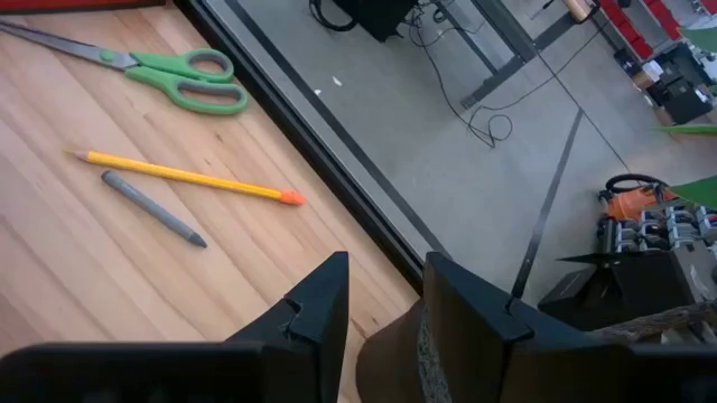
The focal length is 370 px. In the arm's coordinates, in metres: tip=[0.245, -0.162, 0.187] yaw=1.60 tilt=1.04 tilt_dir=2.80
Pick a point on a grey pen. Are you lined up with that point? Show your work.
Grey pen: pixel (110, 178)
Going straight down, the gripper lands at: (221, 363)
Offset right in the picture ≈ -0.105 m
Offset up in the picture ≈ 0.114 m
Picture right, in the arm's axes = (cos(yaw), sin(yaw)) = (cos(1.60), sin(1.60)) = (-0.029, 1.000)
Picture up, in the arm's axes = (-sin(yaw), cos(yaw)) = (-1.000, -0.029)
Move = offset right × picture right + offset up × picture up = -0.105 × (-0.029, 1.000) + 0.114 × (-1.000, -0.029) = (-0.111, -0.108) m
Target = tip + move = (0.245, -0.162) + (-0.111, -0.108) = (0.134, -0.270) m
Distance to move = √((-0.111)² + (-0.108)²) = 0.155 m
Lined up (within 0.02 m)? 0.155 ≥ 0.02, so no
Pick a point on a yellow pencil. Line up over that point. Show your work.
Yellow pencil: pixel (287, 196)
Going straight down, the gripper lands at: (221, 363)
Offset right in the picture ≈ 0.029 m
Offset up in the picture ≈ 0.146 m
Picture right, in the arm's axes = (cos(yaw), sin(yaw)) = (cos(1.60), sin(1.60)) = (-0.029, 1.000)
Picture up, in the arm's axes = (-sin(yaw), cos(yaw)) = (-1.000, -0.029)
Move = offset right × picture right + offset up × picture up = 0.029 × (-0.029, 1.000) + 0.146 × (-1.000, -0.029) = (-0.147, 0.025) m
Target = tip + move = (0.245, -0.162) + (-0.147, 0.025) = (0.098, -0.137) m
Distance to move = √((-0.147)² + 0.025²) = 0.149 m
Already lined up (within 0.02 m)? 0.149 ≥ 0.02, so no
